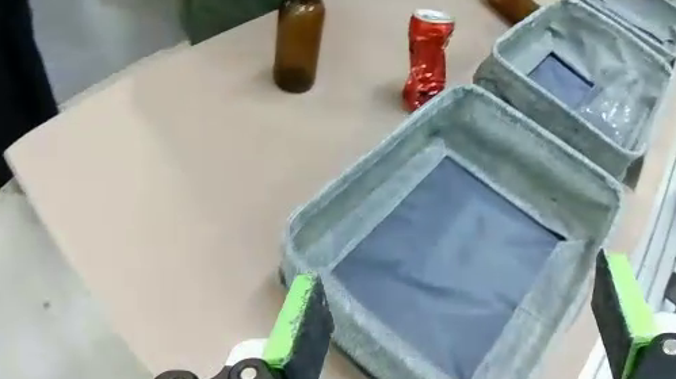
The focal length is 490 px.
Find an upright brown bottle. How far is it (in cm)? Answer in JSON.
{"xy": [301, 16], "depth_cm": 51.7}
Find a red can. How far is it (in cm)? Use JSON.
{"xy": [427, 58], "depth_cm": 56.4}
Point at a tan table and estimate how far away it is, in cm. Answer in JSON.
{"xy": [142, 165], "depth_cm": 47.6}
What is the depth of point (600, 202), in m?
0.472
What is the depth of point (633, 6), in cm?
95.5
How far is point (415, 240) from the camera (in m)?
0.468
